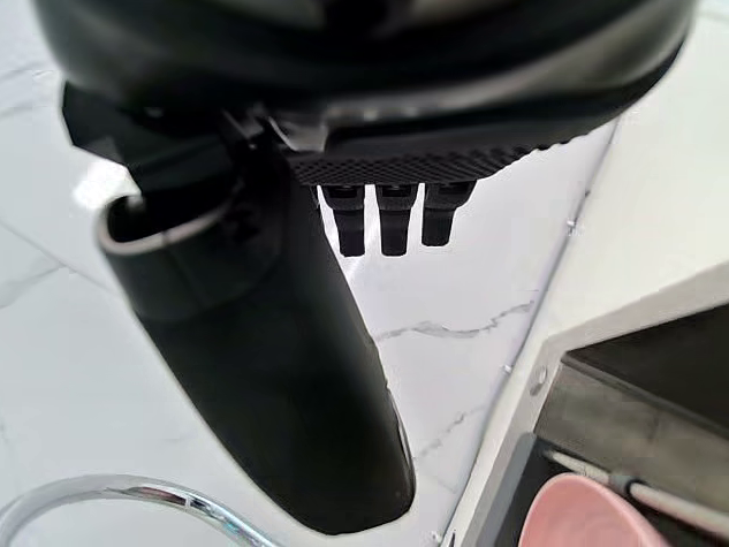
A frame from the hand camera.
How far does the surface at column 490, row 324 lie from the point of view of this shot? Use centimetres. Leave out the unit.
43
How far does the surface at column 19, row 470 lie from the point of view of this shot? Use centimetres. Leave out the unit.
43
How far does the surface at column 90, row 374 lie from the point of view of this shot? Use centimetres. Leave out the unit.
46
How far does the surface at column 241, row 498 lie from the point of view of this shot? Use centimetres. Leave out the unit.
41
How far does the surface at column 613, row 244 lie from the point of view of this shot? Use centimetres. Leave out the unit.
33
